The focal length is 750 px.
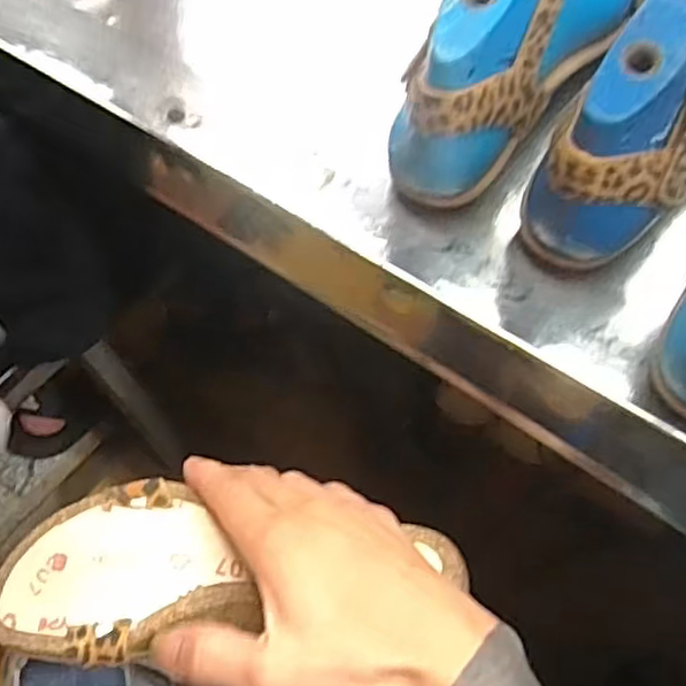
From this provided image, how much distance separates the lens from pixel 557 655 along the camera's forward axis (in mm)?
1069

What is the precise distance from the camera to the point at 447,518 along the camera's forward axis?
1178 millimetres

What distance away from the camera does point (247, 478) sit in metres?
0.362

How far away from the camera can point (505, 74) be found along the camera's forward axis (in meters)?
0.371

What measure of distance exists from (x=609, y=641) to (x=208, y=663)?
2.929 feet

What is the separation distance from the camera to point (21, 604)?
0.337 metres

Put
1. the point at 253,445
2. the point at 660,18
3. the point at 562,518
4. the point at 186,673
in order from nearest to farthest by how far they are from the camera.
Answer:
the point at 186,673
the point at 660,18
the point at 562,518
the point at 253,445

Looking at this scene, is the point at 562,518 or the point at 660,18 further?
the point at 562,518

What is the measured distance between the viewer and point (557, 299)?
38.0 centimetres

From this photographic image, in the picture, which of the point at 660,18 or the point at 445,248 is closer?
the point at 660,18

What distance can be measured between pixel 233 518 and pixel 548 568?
88.2 cm

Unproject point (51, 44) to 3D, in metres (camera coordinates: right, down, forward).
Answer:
(-0.184, -0.181, 0.500)

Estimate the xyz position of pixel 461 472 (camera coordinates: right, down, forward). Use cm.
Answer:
(18.4, 21.1, 116.0)

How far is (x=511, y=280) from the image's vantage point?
38.4 cm

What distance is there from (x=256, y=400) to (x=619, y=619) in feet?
2.143

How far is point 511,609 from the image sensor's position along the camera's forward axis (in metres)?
1.130

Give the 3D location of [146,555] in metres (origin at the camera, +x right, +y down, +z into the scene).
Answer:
(-0.095, 0.104, 0.344)

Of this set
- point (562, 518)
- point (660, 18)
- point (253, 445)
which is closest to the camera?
point (660, 18)

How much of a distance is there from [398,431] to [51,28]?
32.55 inches

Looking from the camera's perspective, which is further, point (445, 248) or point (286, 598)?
point (445, 248)

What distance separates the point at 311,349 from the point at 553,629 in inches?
22.51

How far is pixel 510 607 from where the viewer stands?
1132 millimetres

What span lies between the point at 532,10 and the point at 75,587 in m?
0.338
